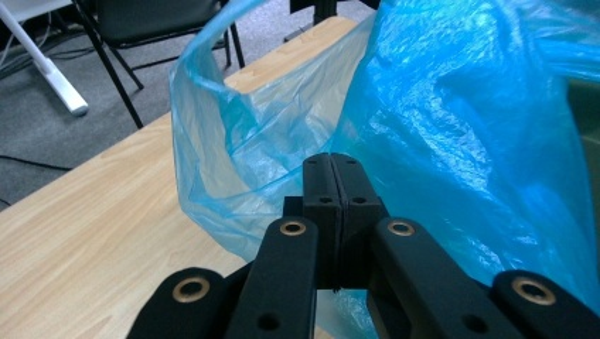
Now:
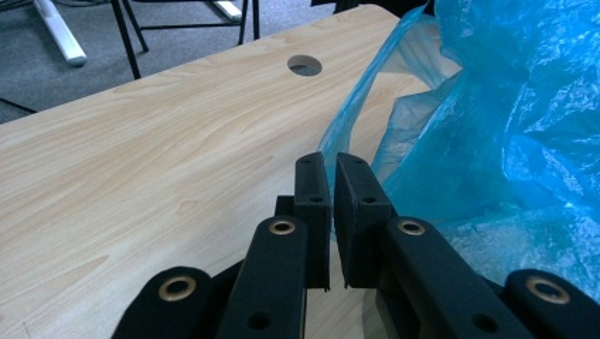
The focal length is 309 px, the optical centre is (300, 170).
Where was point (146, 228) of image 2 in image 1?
[142, 283]
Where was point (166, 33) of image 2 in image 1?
[157, 67]
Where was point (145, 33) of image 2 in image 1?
[137, 72]
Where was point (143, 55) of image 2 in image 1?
[139, 93]
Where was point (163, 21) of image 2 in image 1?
[153, 56]
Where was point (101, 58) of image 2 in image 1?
[101, 103]
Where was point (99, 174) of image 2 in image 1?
[96, 239]
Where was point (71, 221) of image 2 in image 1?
[77, 288]
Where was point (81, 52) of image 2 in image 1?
[82, 102]
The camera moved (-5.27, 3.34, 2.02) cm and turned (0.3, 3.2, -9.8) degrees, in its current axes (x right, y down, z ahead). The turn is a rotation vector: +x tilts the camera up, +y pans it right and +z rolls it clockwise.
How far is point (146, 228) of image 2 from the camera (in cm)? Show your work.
Match in image 1: (142, 283)
Lens distortion: small
Without the rotation = (142, 283) rotated by (-0.3, -3.2, 9.8) degrees = (101, 258)
Shift in x = 101 - 146 = -45 px
Pixels from centre = 101 - 300 = -199 px
Depth = (focal length * move right - pixels from centre * move ahead) / shift = (309 * (-5.27) - (-199) * 2.02) / (-45) = (-1628.43 - (-401.98)) / (-45) = -1226.45 / (-45) = 27.3 cm
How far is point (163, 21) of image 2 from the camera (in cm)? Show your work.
Match in image 1: (153, 56)
Lens distortion: small
Without the rotation = (153, 56) rotated by (-0.3, -3.2, 9.8) degrees = (154, 29)
Shift in x = 154 - 163 = -9 px, too small to triangulate
Depth: about 147.2 cm
